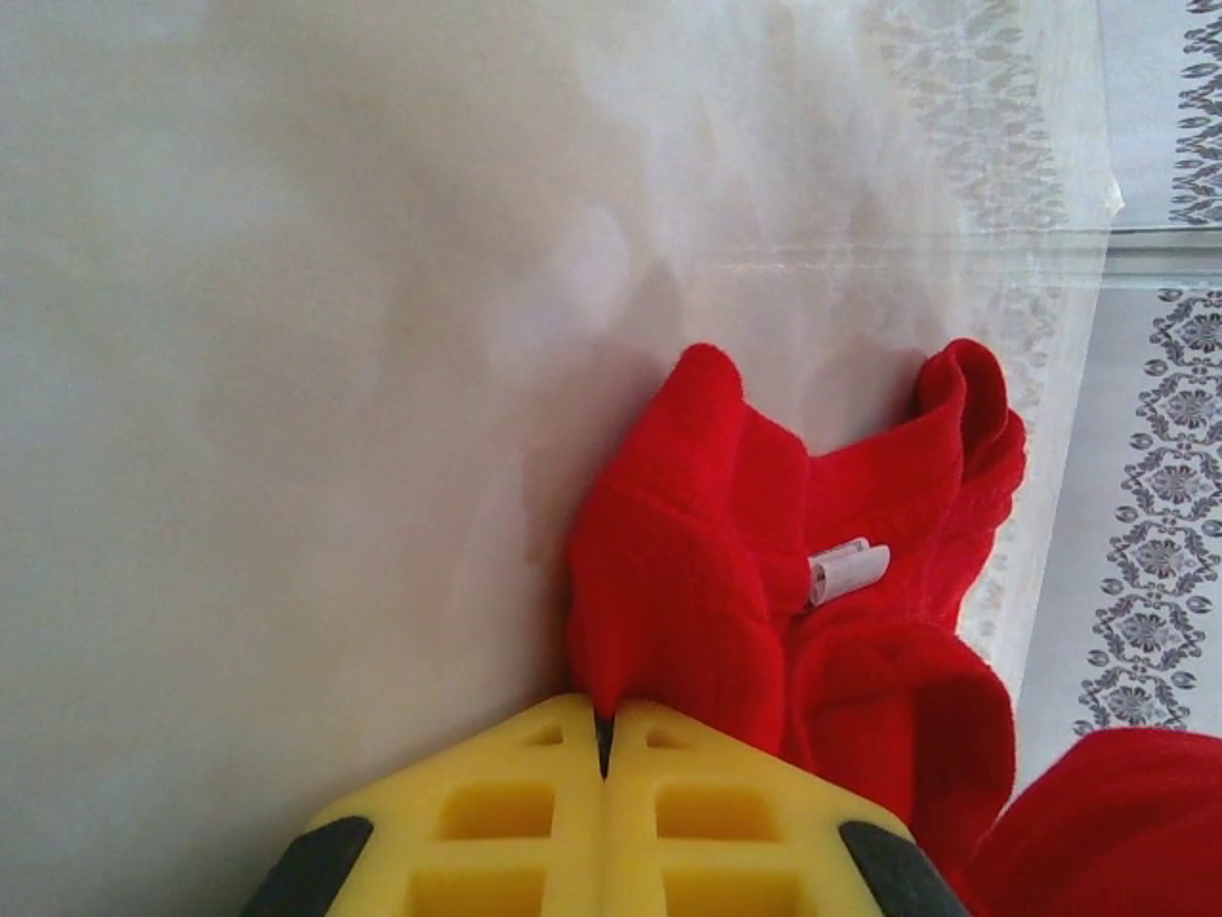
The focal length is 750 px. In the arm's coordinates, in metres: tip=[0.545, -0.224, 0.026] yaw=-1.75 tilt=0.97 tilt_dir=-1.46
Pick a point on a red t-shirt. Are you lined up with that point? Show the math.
Red t-shirt: pixel (726, 554)
Going straight down, the gripper lands at: (571, 725)
Gap right in the image ≈ 0.007 m
Gap up in the image ≈ 0.025 m
Image right, in the arm's axes = (cos(yaw), sin(yaw)) = (cos(-1.75), sin(-1.75)) = (-0.178, -0.984)
Image up, in the arm's axes = (-sin(yaw), cos(yaw)) = (0.984, -0.178)
Move = gap right · image right + gap up · image up = 0.007 · (-0.178, -0.984) + 0.025 · (0.984, -0.178) = (0.023, -0.011) m
Target = tip + move = (0.545, -0.224) + (0.023, -0.011) = (0.568, -0.235) m
Length of the move = √(0.023² + (-0.011)²) = 0.025 m
Lined up (within 0.02 m)? 0.025 ≥ 0.02, so no
